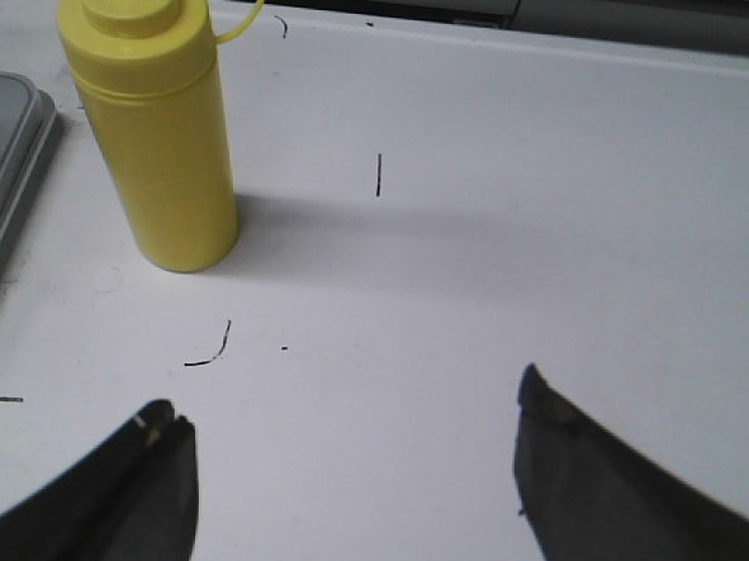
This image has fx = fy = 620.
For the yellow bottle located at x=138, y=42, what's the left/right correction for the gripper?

About 3.3 in left.

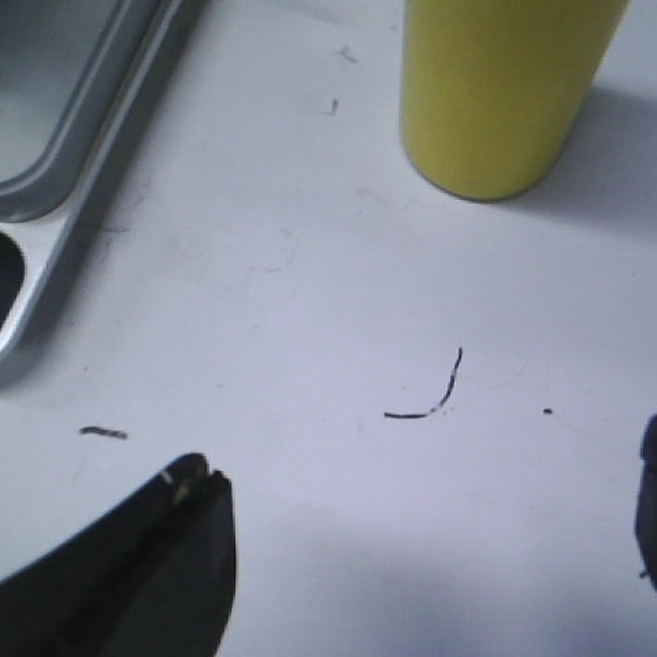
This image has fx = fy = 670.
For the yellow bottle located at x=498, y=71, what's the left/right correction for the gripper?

About 0.7 in right.

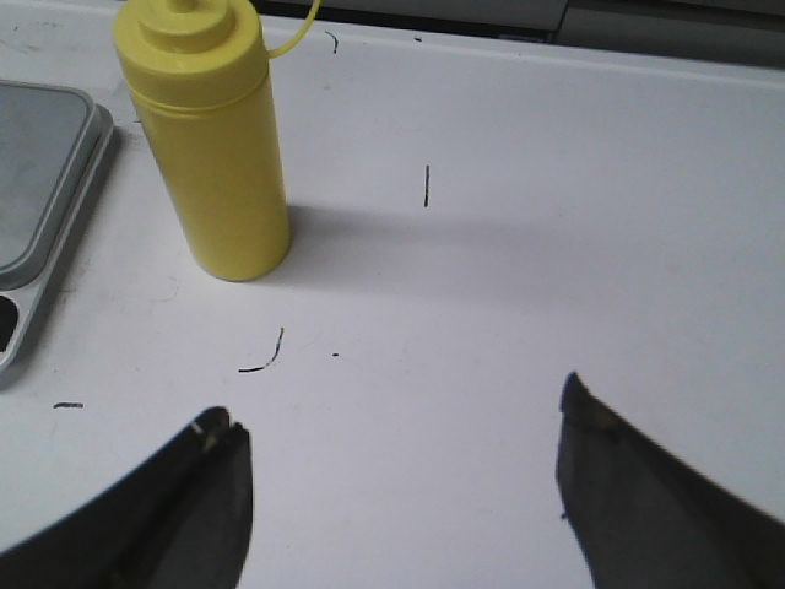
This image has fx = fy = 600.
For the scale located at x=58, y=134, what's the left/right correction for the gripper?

About 8.4 in left.

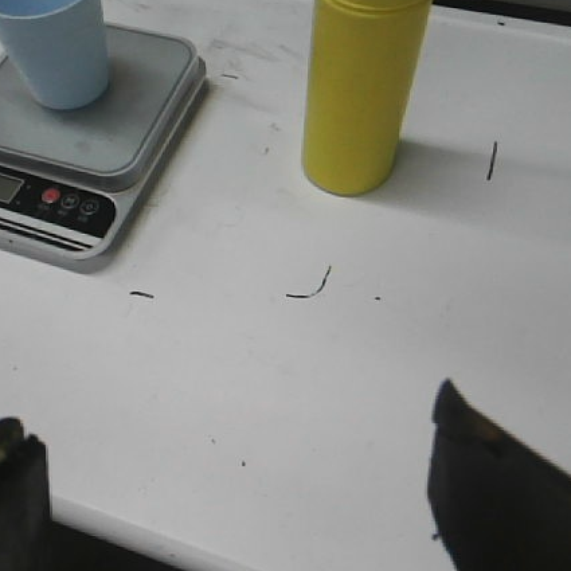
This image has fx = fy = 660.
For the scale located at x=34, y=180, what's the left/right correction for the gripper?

About 5.2 in left.

